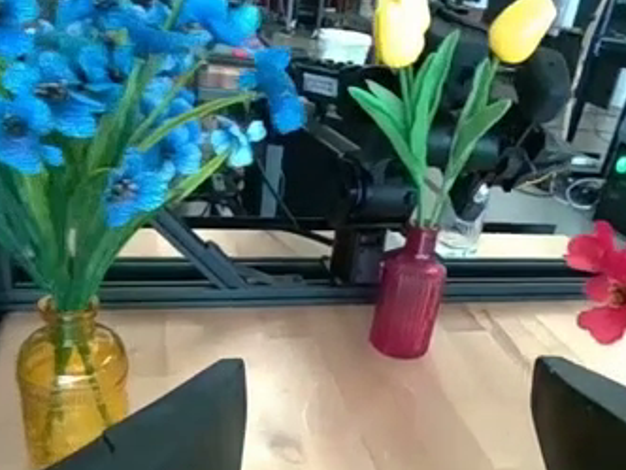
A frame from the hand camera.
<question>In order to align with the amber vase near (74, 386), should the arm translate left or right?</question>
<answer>left</answer>
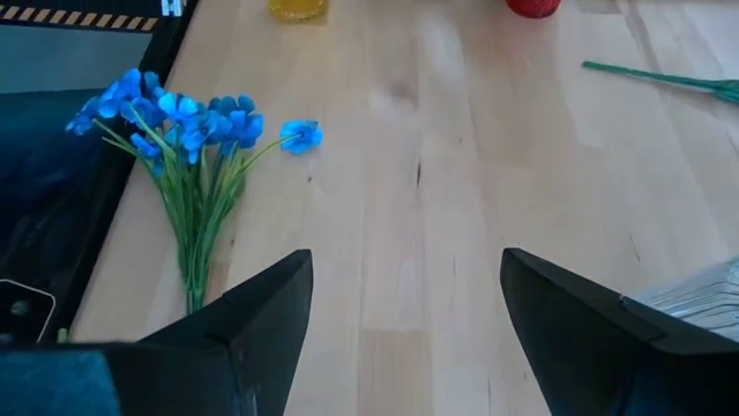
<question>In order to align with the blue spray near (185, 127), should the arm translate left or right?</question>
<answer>left</answer>
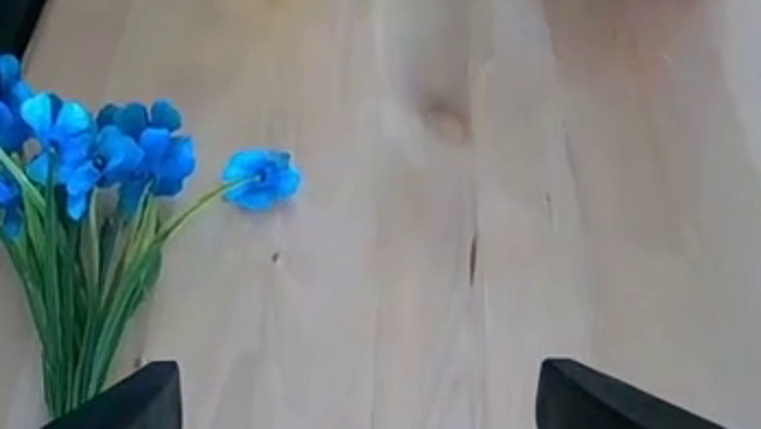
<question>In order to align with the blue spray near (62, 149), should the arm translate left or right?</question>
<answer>left</answer>
